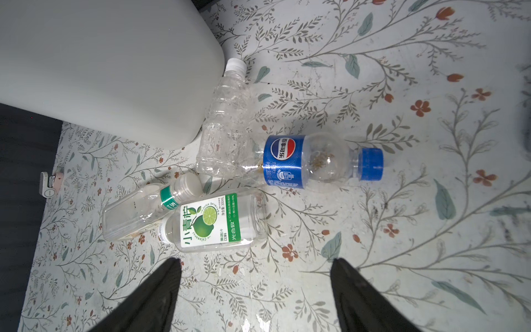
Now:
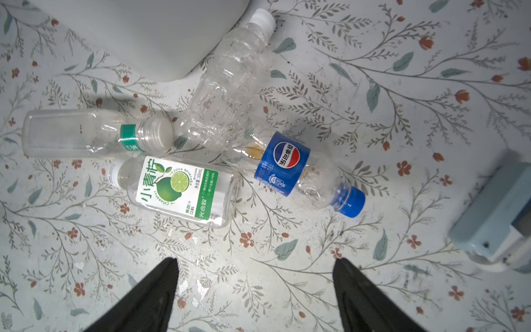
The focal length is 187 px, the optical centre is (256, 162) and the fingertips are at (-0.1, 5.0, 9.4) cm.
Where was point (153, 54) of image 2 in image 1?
[167, 128]
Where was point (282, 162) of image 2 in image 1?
[281, 155]
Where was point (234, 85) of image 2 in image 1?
[232, 122]
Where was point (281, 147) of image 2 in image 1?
[276, 144]
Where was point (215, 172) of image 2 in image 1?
[234, 194]
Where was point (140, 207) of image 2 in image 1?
[186, 252]
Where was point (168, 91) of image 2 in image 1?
[189, 153]
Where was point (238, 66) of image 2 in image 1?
[228, 105]
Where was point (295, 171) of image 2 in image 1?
[295, 158]
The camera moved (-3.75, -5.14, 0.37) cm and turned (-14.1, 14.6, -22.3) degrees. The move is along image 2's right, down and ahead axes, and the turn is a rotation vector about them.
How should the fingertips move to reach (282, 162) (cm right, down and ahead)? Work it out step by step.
In image 1: (281, 155)
Lens distortion: small
Without the rotation = (281, 155) rotated by (14.1, -14.6, 22.3) degrees = (244, 110)
Disparity in y = 110 - 162 = -52 px
Pixels from centre = 110 - 162 = -52 px
Depth = (focal length × move down - pixels from centre × move ahead) / disparity = (187 × (-5.14) - (-52) × 0.37) / (-52) = (-961.18 - (-19.24)) / (-52) = -941.94 / (-52) = 18.1 cm
Right of the camera = (x - centre x) × depth / focal length = (282 - 256) × 18.1 / 187 = 2.5 cm
Down from the camera = (y - centre y) × depth / focal length = (162 - 162) × 18.1 / 187 = 0.0 cm
From the fingertips = (right, down, depth) - fingertips = (2.5, 0.0, 18.1) - (-0.1, 5.0, 9.4) = (2.6, -5.0, 8.7) cm
Between the fingers? no
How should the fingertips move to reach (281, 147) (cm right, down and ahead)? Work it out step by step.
In image 1: (276, 144)
Lens distortion: small
Without the rotation = (276, 144) rotated by (14.1, -14.6, 22.3) degrees = (244, 97)
Disparity in y = 97 - 147 = -50 px
Pixels from centre = 97 - 162 = -65 px
Depth = (focal length × move down - pixels from centre × move ahead) / disparity = (187 × (-5.14) - (-65) × 0.37) / (-50) = (-961.18 - (-24.05)) / (-50) = -937.13 / (-50) = 18.7 cm
Right of the camera = (x - centre x) × depth / focal length = (281 - 256) × 18.7 / 187 = 2.5 cm
Down from the camera = (y - centre y) × depth / focal length = (147 - 162) × 18.7 / 187 = -1.5 cm
From the fingertips = (right, down, depth) - fingertips = (2.5, -1.5, 18.7) - (-0.1, 5.0, 9.4) = (2.6, -6.5, 9.3) cm
Between the fingers? no
